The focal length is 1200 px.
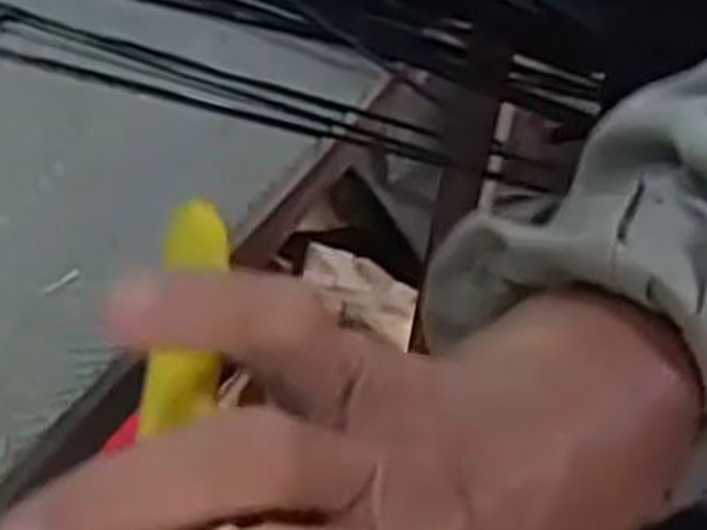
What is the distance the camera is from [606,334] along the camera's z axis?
0.286m

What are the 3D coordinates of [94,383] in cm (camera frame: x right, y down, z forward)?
(-9.1, 4.1, 40.8)

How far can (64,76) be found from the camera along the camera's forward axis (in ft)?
1.789

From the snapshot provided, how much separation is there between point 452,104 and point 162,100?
0.445ft

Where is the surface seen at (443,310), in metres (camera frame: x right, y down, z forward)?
(0.023, 0.012, 0.324)

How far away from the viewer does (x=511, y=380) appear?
261mm

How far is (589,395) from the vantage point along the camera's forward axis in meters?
0.270

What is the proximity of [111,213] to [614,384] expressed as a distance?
26.0cm

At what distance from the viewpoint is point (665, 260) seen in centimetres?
29.7

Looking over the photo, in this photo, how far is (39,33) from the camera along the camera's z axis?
57.0cm

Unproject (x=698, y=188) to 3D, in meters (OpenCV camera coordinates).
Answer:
(0.086, -0.019, 0.321)

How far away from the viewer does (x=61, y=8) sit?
0.586 m

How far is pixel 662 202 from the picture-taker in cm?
31.6

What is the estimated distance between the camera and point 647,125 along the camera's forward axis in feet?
1.157
